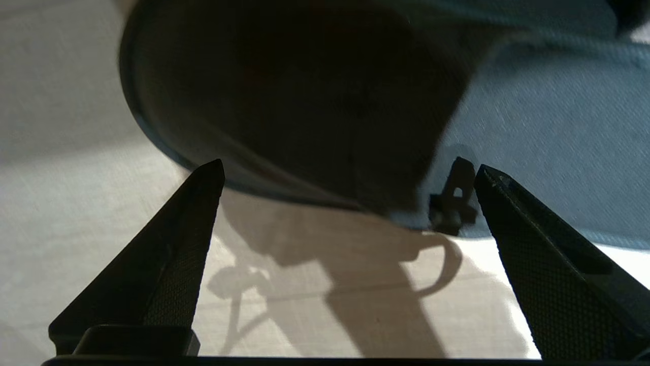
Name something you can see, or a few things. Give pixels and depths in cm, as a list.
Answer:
- grey-blue footbed (548, 117): 14.8 cm

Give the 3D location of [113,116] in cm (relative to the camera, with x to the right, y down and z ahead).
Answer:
(-10.6, -3.4, 16.2)

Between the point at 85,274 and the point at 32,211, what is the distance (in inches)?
1.91

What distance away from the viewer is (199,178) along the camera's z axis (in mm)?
103

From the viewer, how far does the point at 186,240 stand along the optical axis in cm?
8.6

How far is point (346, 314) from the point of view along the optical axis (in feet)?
0.68

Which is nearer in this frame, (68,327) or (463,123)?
(68,327)

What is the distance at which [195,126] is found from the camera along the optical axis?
160 mm

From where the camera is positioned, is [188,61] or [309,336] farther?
[309,336]

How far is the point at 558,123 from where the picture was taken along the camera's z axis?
14.9cm

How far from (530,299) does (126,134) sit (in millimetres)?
185

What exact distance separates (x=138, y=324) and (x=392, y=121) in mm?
126

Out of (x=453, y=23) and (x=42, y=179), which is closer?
(x=453, y=23)

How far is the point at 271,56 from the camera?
5.69 inches

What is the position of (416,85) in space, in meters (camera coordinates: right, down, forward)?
(0.040, -0.044, 0.145)

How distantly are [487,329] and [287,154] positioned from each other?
165mm

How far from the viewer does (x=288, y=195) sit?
0.577 ft

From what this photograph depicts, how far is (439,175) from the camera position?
163mm
